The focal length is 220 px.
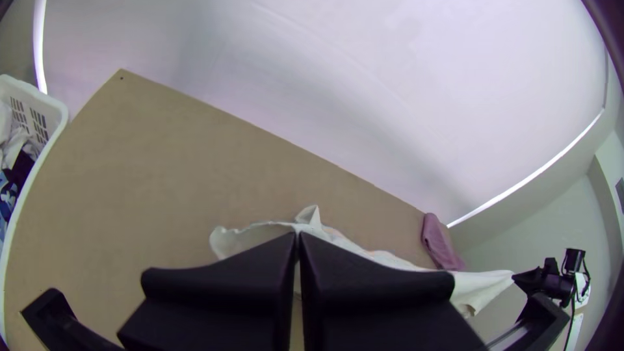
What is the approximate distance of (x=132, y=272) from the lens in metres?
0.203

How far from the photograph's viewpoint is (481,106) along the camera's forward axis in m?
0.416

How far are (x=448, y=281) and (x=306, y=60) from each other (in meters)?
0.424

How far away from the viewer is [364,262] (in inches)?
2.41

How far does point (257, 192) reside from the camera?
1.223 ft

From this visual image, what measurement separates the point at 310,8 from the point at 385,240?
522 millimetres

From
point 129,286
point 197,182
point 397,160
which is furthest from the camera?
point 397,160

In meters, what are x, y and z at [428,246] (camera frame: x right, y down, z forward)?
(0.419, 0.212, 0.599)

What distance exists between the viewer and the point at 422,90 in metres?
0.413

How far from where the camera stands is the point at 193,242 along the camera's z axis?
0.272 m

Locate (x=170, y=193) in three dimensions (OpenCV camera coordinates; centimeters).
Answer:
(-17.9, 1.9, 28.4)

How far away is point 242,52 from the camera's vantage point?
0.367m

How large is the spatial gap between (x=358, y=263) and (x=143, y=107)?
41.1 cm

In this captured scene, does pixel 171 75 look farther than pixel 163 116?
Yes

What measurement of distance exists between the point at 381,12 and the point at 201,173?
0.413m

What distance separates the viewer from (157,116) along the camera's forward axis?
0.324 metres

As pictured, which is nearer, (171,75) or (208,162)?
(208,162)
